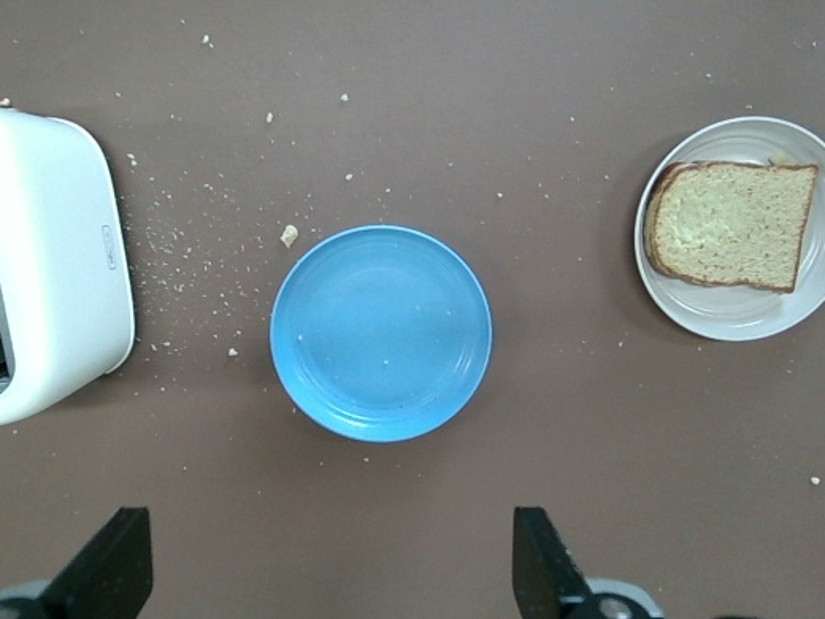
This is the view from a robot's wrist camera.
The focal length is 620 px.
1. Looking at the image, does the blue plate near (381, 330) sit to the right of the end effector?
yep
2. Is the blue plate beyond where the jaws end up after a 0.74 m advance along their pointing direction?
nope
